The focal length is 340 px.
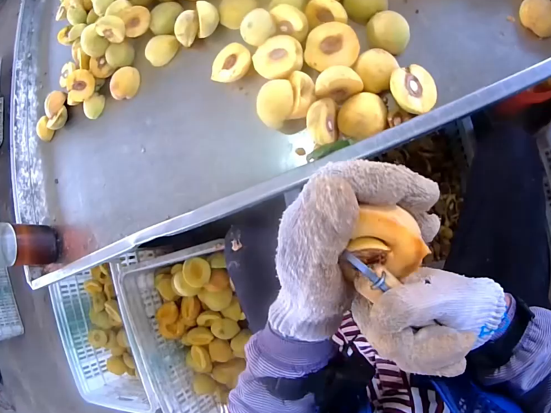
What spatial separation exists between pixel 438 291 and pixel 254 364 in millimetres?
162

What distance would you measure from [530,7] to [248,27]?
0.44 meters

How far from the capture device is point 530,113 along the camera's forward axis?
0.61m

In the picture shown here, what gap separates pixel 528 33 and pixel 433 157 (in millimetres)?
352

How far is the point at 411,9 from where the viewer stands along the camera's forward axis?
42.7 cm

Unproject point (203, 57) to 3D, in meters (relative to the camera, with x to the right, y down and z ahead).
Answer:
(-0.128, -0.260, 0.555)

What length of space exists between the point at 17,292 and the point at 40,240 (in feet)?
4.12

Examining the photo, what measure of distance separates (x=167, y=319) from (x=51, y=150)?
1.679 feet

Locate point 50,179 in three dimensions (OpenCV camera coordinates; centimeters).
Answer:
(-55.6, -4.9, 71.6)

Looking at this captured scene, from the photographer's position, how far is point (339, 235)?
0.19m

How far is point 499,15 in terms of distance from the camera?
0.37 m

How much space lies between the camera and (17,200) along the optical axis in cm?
70.0

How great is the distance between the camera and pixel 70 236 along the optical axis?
679mm

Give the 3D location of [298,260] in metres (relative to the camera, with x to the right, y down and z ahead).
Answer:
(0.014, 0.033, 0.206)

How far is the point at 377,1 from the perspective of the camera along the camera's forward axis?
42.1 cm

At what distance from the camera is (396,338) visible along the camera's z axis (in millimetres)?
196

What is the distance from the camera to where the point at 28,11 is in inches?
32.39

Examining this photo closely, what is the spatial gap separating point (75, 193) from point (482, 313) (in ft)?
2.47
